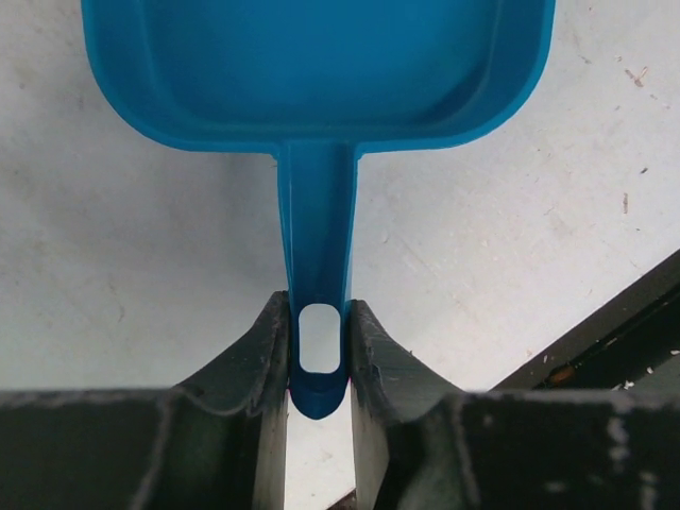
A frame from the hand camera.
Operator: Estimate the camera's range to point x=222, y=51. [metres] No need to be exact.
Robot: ~0.13 m.
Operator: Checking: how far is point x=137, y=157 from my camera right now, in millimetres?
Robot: ~152 mm.
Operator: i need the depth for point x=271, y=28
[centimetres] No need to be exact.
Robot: ~13 cm.
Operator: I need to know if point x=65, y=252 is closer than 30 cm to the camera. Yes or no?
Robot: Yes.
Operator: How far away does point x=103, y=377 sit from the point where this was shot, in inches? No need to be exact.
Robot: ~7 in.
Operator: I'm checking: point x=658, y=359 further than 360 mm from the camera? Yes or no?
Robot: No.
